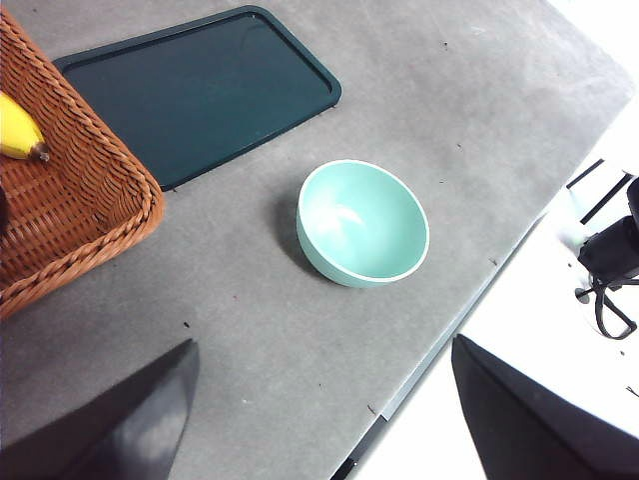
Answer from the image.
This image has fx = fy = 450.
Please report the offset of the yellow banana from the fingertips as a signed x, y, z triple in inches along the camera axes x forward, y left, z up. 7.9, 8.6, 4.1
